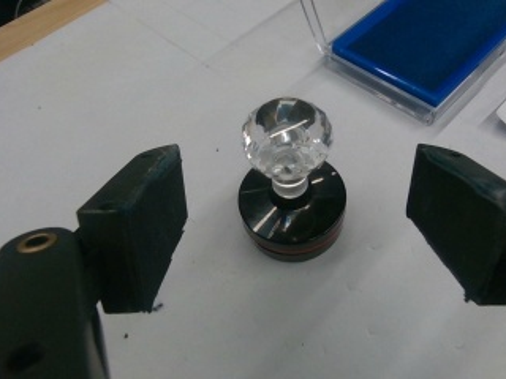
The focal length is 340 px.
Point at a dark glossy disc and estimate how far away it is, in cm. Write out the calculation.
Location: (293, 226)
Edges: (243, 217), (344, 209)
Apparent size = sqrt((344 - 243)**2 + (217 - 209)**2) = 101 px
Actual size ~ 4.7 cm
Distance from the camera = focal length * actual size / apparent size = 340 * 4.7 / 101 = 15.8 cm
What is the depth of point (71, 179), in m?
0.215
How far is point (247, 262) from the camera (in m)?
0.175
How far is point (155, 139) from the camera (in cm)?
22.4
